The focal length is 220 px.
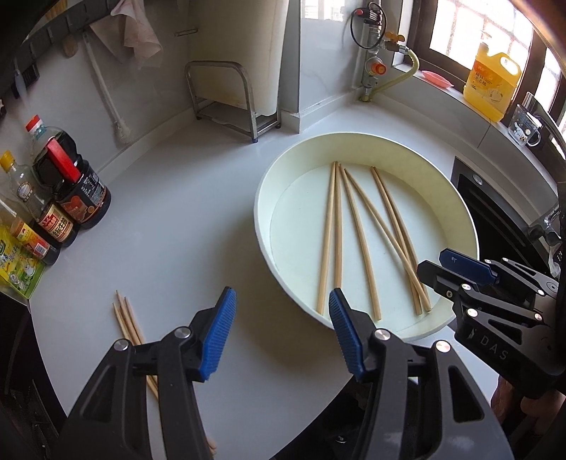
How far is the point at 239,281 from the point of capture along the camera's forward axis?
26.6 centimetres

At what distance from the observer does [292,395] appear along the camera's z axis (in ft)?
0.639

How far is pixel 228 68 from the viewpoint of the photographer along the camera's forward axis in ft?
0.944

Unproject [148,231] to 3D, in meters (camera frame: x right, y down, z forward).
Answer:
(-0.219, -0.009, 0.306)

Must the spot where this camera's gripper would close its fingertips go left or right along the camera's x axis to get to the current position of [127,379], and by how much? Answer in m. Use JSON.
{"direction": "left", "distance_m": 0.053}

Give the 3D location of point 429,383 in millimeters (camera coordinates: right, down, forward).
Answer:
(54, 54, 52)

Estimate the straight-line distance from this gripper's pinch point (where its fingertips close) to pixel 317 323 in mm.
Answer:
133

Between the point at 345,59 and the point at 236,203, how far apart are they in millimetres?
441

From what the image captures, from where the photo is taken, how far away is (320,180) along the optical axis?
0.311 meters

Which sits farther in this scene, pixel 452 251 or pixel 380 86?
pixel 380 86

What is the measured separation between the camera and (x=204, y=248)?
29.0 centimetres

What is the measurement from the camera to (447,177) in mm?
366

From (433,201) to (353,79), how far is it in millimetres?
428

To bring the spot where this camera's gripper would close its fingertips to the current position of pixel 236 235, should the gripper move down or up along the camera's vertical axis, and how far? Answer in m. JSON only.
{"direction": "up", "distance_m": 0.037}

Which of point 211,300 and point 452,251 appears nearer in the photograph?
point 452,251

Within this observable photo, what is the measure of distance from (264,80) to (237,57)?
74 millimetres

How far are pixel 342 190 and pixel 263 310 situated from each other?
0.649 ft

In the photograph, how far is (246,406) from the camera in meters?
0.188

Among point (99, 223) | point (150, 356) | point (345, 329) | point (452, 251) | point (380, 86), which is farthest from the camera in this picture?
point (380, 86)

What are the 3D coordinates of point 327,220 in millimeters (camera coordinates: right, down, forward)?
(58, -20, 272)

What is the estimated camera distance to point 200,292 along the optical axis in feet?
0.845

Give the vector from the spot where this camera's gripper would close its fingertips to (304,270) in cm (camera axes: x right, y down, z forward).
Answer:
(2.5, 0.3, 11.4)

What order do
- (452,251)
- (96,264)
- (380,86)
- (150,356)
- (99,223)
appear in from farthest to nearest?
(380,86)
(99,223)
(96,264)
(452,251)
(150,356)

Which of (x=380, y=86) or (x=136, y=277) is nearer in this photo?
(x=136, y=277)

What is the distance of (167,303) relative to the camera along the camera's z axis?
0.818ft

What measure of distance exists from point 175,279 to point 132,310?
86 mm

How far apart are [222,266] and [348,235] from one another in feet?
0.550
